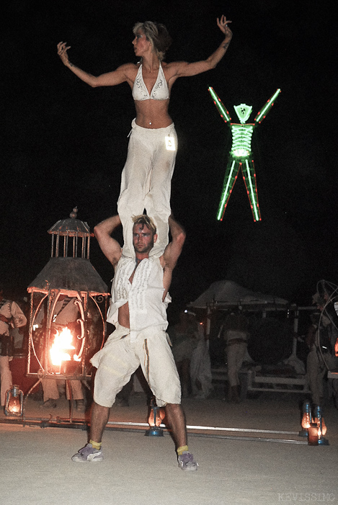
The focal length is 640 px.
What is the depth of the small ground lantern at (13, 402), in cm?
697.3
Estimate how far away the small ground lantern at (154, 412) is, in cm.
644.5
